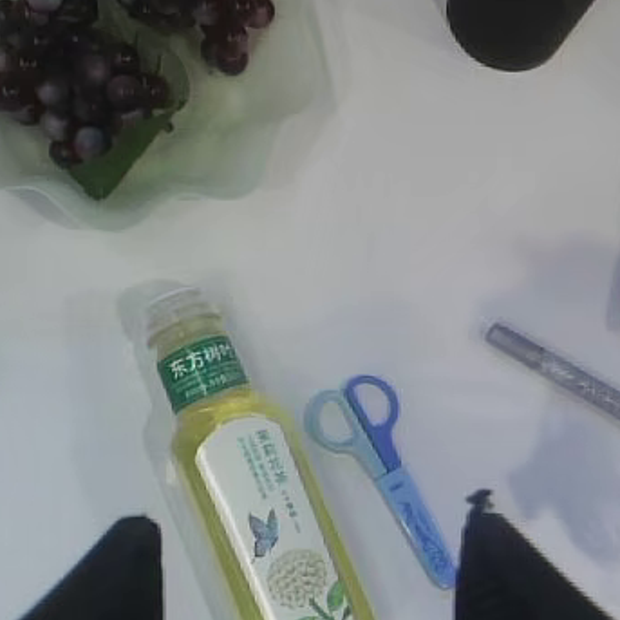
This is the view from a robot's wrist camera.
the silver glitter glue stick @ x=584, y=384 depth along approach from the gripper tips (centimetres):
37.0
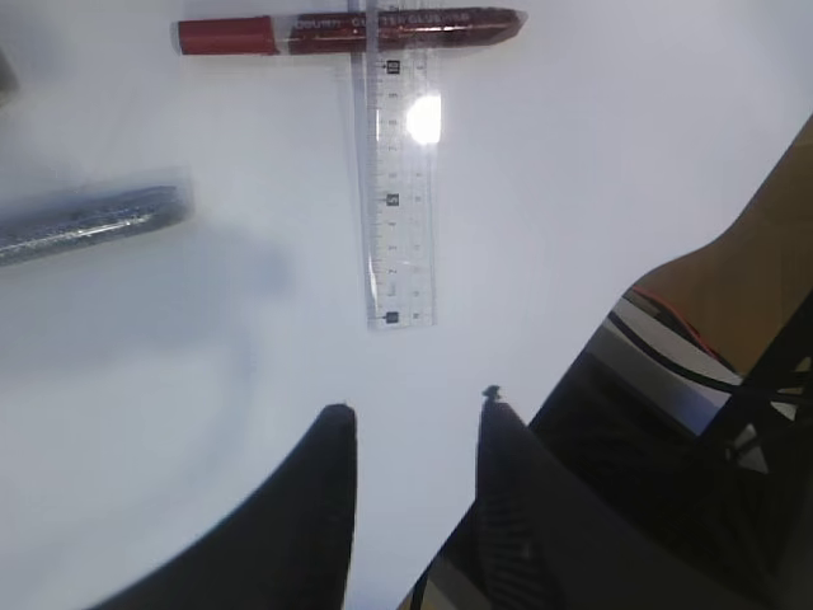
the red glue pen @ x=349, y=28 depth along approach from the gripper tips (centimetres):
14.6
